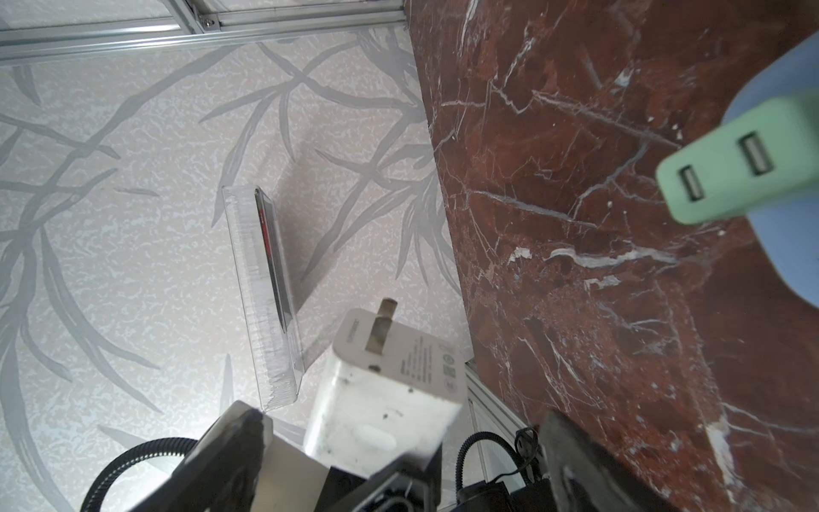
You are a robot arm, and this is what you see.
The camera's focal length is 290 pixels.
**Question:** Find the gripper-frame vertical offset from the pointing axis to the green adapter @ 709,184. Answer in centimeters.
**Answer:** 6.4 centimeters up

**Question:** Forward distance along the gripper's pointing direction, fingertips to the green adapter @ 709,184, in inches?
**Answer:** 1.5 inches

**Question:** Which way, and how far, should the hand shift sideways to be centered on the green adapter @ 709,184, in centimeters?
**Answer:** 11.0 centimeters right

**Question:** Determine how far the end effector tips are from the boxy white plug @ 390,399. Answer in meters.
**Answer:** 0.009 meters

